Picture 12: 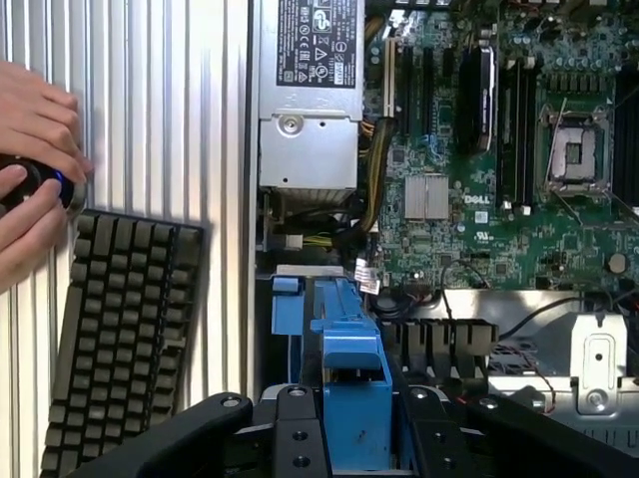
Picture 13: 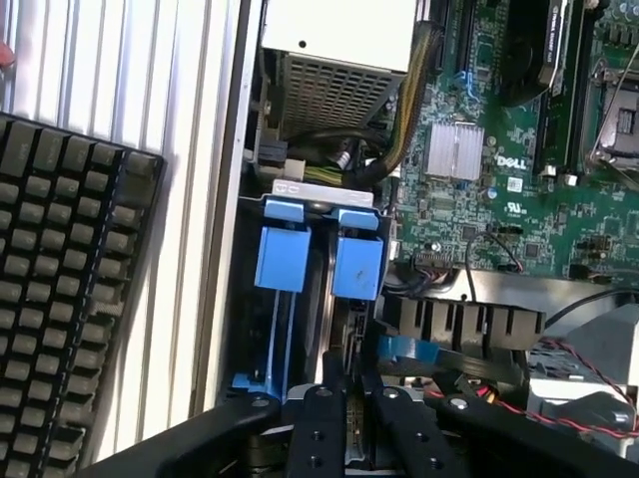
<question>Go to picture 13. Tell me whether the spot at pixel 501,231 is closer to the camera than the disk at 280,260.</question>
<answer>no</answer>
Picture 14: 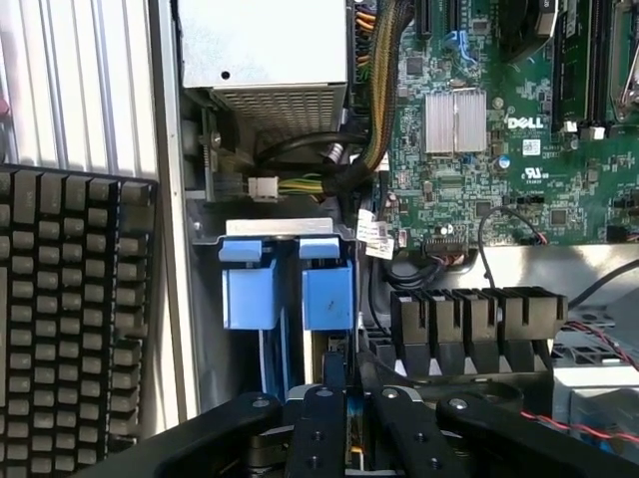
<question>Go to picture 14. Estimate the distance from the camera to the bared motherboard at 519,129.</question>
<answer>The depth of the bared motherboard at 519,129 is 11.5 inches.</answer>
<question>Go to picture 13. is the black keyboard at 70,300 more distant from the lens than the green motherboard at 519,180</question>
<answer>no</answer>
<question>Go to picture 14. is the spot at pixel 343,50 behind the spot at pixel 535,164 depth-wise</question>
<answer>no</answer>
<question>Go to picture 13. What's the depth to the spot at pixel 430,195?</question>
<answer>The distance between the lens and the spot at pixel 430,195 is 12.6 inches.</answer>
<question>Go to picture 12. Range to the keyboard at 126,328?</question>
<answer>From the lens, the keyboard at 126,328 is about 15.2 inches away.</answer>
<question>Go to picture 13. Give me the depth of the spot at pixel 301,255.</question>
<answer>The camera sees the spot at pixel 301,255 at a depth of 6.7 inches.</answer>
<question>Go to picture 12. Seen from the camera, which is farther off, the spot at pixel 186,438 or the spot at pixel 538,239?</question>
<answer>Between the spot at pixel 186,438 and the spot at pixel 538,239, the greater distance from the camera belongs to the spot at pixel 538,239.</answer>
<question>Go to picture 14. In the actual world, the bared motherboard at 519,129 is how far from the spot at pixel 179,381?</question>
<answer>Between the bared motherboard at 519,129 and the spot at pixel 179,381, the distance is 11.2 inches.</answer>
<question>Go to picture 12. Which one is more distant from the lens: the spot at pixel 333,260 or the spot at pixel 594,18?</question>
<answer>Looking at the spot at pixel 333,260 and the spot at pixel 594,18, the one further back is the spot at pixel 594,18.</answer>
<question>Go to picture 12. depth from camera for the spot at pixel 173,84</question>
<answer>Along the camera's viewing axis, the spot at pixel 173,84 is 16.4 inches out.</answer>
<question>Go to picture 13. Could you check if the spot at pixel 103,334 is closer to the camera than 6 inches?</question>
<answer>no</answer>
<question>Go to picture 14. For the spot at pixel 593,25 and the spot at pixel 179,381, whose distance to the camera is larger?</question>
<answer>Of the two, the spot at pixel 593,25 and the spot at pixel 179,381, the farther is the spot at pixel 593,25.</answer>
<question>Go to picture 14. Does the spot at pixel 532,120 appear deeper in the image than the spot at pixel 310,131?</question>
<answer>yes</answer>
